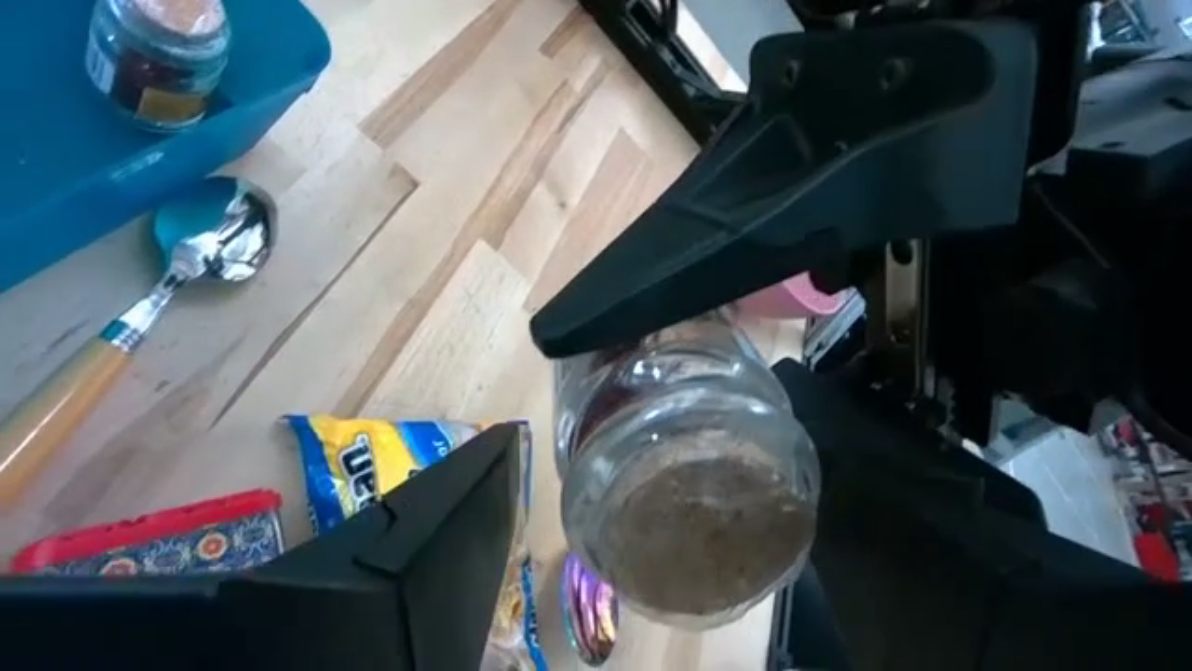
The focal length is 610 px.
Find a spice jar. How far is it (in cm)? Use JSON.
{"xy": [684, 453], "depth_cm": 7.9}
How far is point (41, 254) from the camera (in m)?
0.195
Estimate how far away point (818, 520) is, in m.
0.092
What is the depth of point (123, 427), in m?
0.214
